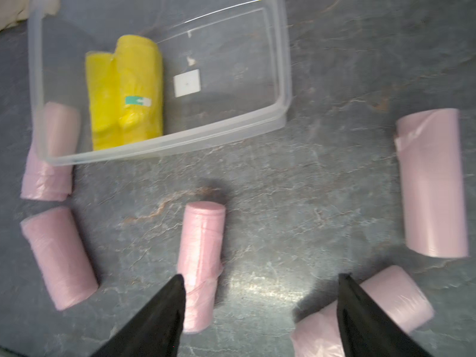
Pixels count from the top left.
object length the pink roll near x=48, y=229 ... 135 millimetres.
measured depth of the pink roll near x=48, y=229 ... 294 millimetres.
